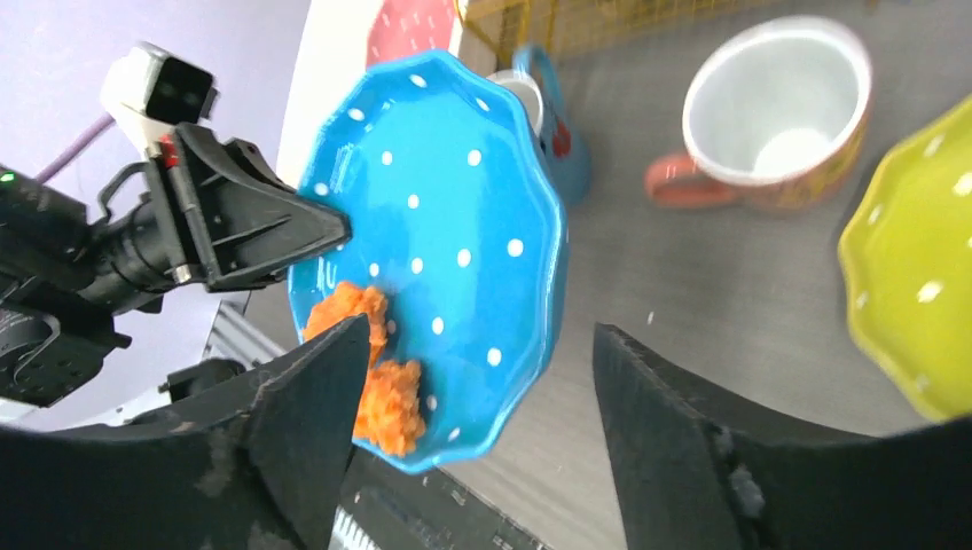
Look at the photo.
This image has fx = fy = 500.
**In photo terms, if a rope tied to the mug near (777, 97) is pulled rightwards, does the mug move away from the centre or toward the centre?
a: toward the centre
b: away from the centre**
b

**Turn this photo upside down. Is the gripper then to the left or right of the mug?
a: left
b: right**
b

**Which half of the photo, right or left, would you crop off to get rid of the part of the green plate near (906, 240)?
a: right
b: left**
a

